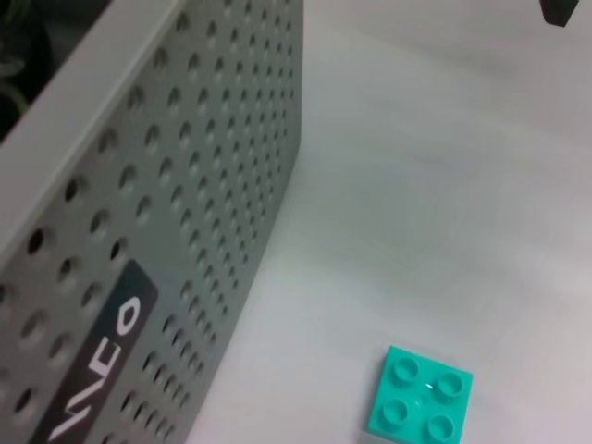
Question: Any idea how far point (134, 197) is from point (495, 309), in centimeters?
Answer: 16.7 centimeters

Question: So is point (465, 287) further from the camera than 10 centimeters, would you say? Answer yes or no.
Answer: yes

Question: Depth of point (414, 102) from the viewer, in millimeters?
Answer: 281 millimeters

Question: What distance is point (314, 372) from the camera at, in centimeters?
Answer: 21.6 centimeters

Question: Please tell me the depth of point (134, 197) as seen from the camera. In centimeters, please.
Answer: 11.0 centimeters

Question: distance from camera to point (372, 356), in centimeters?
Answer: 21.9 centimeters

